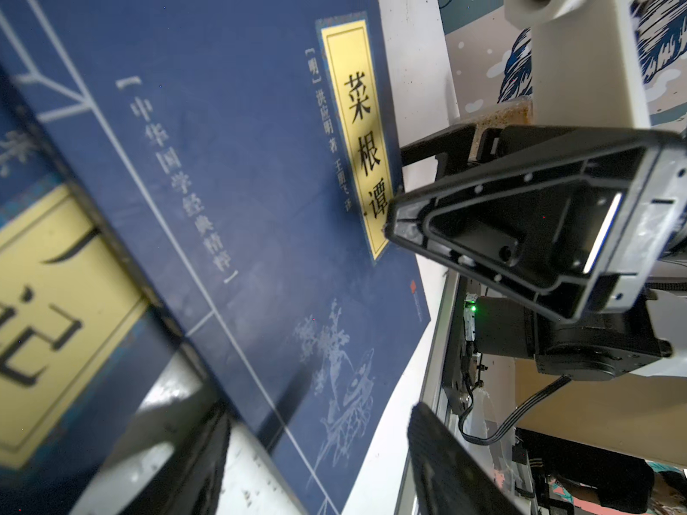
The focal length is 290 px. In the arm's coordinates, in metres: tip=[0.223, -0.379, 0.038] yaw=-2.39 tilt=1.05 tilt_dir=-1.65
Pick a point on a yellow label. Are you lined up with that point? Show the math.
Yellow label: at (22, 319)
Where the gripper would land if lowered vertically: (289, 407)
Gap right in the picture ~ -0.070 m
Gap up in the picture ~ 0.032 m
Picture right, in the arm's axes = (cos(yaw), sin(yaw)) = (cos(-2.39), sin(-2.39)) = (-0.731, -0.683)
Picture up, in the arm's axes = (-sin(yaw), cos(yaw)) = (0.683, -0.731)
Move = gap right * picture right + gap up * picture up = -0.070 * (-0.731, -0.683) + 0.032 * (0.683, -0.731) = (0.073, 0.024) m
New position = tip + move = (0.223, -0.379) + (0.073, 0.024) = (0.296, -0.355) m
Distance to move = sqrt(0.073**2 + 0.024**2) = 0.077 m
Lined up (within 0.02 m)? 0.077 >= 0.02, so no
